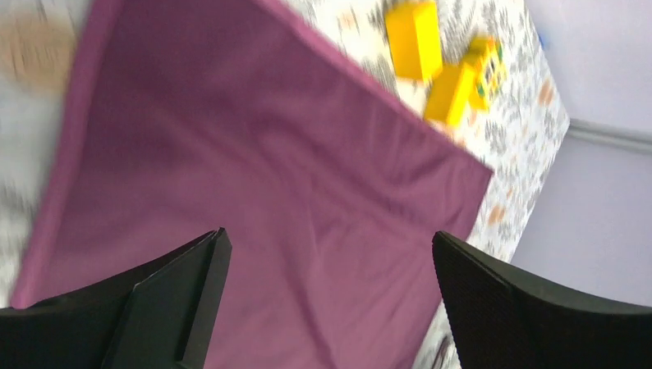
Query: Looking at this photo, what's the depth of the spot at column 605, row 175?
Result: 71 cm
Query: Quick one: the spot at column 363, row 269 or the spot at column 331, row 143, which is farther out from the camera?
Result: The spot at column 363, row 269
Query: the spot at column 489, row 215 further from lens than the spot at column 203, row 208
Result: Yes
Query: How far into the scene is the spot at column 328, row 366, counting from the camera?
Result: 34 cm
Query: Estimate the camera's range to the spot at column 130, row 30.
Result: 14 cm
Query: From the spot at column 363, row 269, how far is the spot at column 331, row 143?
Result: 14 cm
Query: Work out how far the spot at column 328, row 366 is from the spot at column 203, row 208.
Result: 23 cm
